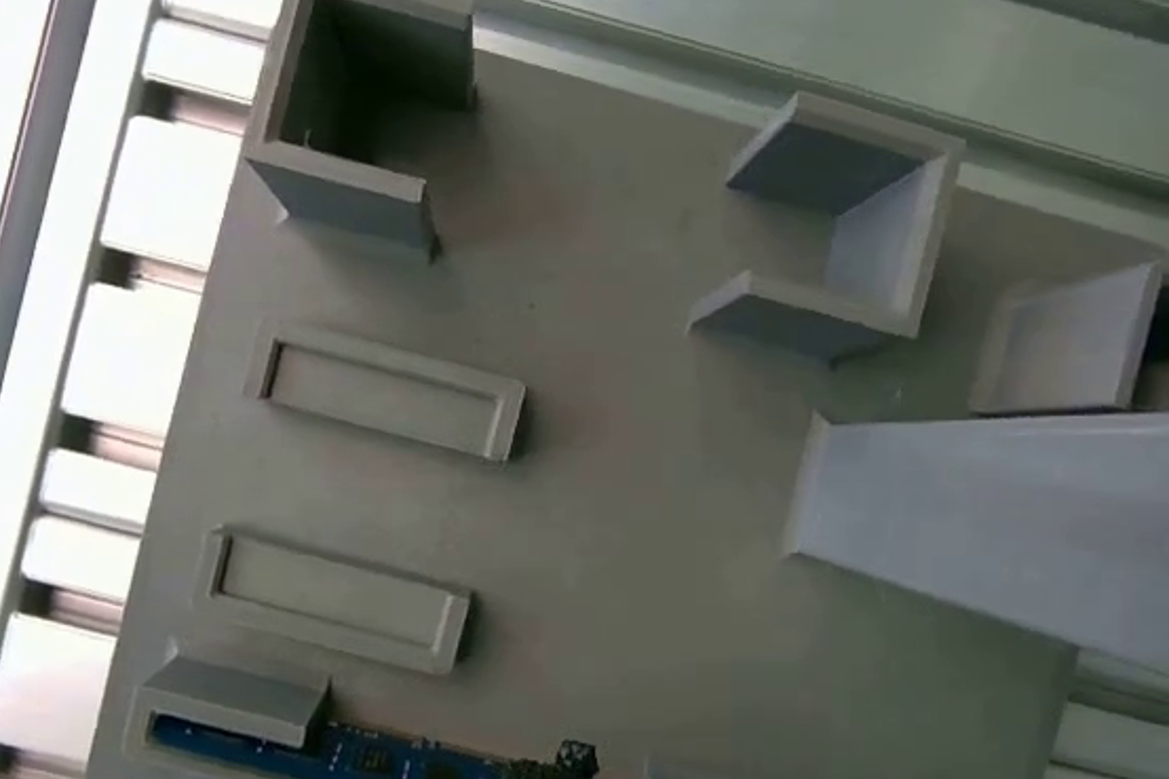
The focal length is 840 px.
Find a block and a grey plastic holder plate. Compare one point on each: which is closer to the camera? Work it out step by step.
Block: pixel (1064, 349), depth: about 16.9 cm
Grey plastic holder plate: pixel (642, 623), depth: about 19.1 cm
Compare the depths: 16.9 < 19.1
Answer: block
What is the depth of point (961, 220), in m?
0.190
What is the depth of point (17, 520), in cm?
19.4
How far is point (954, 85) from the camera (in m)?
0.195
